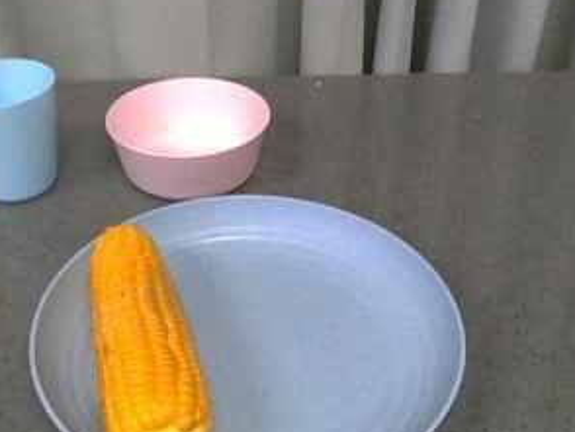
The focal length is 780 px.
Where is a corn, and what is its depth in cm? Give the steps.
Location: (155, 393)
Endpoints: (98, 353), (194, 343)
Span in the image = √((194 - 98)² + (353 - 343)²) = 97 px
Actual span ≈ 4.5 cm
Distance from the camera = focal length × actual span / span in the image = 780 × 4.5 / 97 = 36.2 cm
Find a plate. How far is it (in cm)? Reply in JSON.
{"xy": [329, 329], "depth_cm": 42.6}
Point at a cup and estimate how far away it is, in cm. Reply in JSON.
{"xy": [24, 85], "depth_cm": 55.2}
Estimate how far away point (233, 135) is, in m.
0.59
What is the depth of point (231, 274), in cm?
46.6
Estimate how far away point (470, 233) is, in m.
0.51
